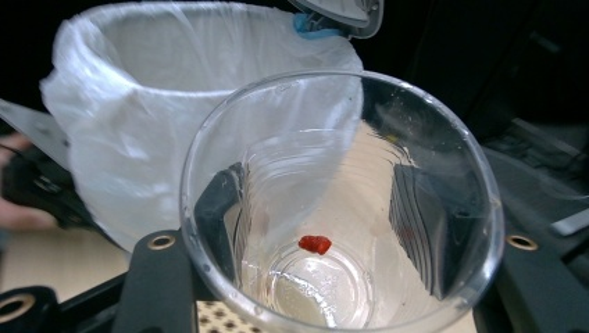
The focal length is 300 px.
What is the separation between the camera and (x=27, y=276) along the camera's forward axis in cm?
31.1

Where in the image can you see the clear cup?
[341,201]

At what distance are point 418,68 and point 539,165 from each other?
0.99 m

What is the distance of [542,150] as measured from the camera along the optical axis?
6.449 ft

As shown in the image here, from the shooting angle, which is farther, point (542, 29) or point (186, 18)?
point (542, 29)

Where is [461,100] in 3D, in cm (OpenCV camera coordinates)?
(87.9, -34.4, 157.3)

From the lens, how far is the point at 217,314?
0.21 meters

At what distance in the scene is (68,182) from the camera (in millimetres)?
285

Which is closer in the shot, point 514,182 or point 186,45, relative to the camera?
point 186,45

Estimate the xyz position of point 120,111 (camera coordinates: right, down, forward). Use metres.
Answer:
(-0.100, -0.031, 0.173)

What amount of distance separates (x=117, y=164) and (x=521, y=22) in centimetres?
162.5

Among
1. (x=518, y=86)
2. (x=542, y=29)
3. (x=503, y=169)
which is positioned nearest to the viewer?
(x=542, y=29)

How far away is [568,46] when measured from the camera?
4.566 ft

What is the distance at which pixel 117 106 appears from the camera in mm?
170

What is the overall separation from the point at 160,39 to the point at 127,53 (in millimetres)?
37

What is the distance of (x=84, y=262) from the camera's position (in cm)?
33.0

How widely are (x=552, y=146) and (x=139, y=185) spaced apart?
97.76 inches

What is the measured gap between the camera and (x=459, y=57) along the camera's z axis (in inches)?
58.34
